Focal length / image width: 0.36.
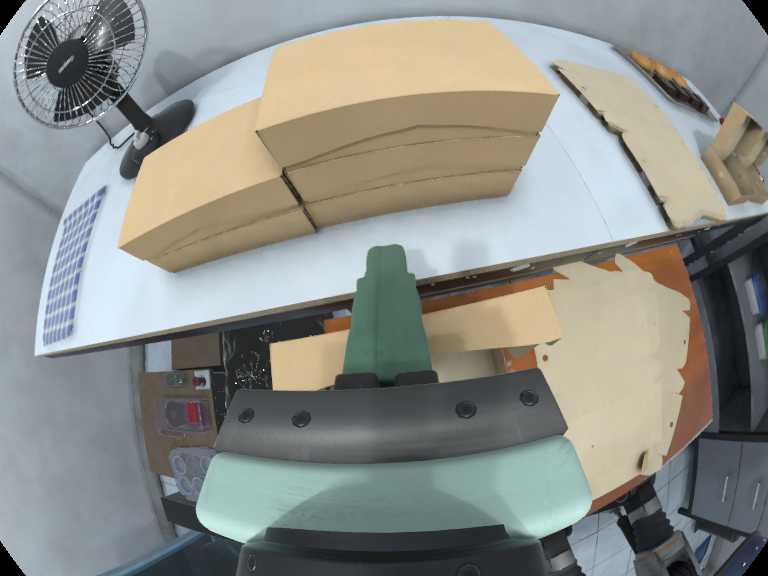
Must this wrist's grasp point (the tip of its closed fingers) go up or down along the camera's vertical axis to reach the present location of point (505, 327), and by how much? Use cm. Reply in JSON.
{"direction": "down", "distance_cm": 4.2}

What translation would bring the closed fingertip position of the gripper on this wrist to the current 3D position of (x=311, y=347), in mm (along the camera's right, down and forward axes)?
(-47, 55, -1)

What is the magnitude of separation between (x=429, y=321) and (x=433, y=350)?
0.059ft

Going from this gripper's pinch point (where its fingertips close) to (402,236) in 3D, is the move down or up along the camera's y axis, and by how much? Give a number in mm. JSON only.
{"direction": "up", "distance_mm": 27}

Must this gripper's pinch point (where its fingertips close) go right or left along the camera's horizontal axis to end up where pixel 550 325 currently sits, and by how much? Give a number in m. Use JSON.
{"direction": "right", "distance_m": 0.103}

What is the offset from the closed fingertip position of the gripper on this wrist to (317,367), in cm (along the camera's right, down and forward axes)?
(-4.2, 6.7, -0.7)

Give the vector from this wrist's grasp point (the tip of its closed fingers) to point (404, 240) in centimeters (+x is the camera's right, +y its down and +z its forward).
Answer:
(1.6, -2.4, 7.4)

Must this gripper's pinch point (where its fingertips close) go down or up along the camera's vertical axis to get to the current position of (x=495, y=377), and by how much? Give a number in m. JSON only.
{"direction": "down", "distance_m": 0.040}

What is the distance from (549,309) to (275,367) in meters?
0.180

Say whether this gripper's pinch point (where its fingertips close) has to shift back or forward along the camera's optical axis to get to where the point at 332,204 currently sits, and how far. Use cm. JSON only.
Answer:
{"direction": "forward", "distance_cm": 5.1}

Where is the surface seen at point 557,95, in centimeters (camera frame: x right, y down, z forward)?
(11.0, -12.2, 12.1)

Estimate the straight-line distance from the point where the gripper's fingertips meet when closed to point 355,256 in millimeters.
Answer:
79

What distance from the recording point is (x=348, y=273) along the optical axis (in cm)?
23.7

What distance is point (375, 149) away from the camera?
0.549 feet

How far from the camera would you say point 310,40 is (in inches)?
6.16

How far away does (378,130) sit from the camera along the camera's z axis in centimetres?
14.9

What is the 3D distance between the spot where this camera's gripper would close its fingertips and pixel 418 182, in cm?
8.2

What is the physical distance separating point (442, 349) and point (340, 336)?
0.204 ft

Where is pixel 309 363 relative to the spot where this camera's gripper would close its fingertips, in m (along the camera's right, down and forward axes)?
(-0.048, 0.065, -0.005)

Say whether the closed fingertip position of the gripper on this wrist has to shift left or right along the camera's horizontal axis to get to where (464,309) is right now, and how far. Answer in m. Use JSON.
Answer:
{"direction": "right", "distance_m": 0.048}
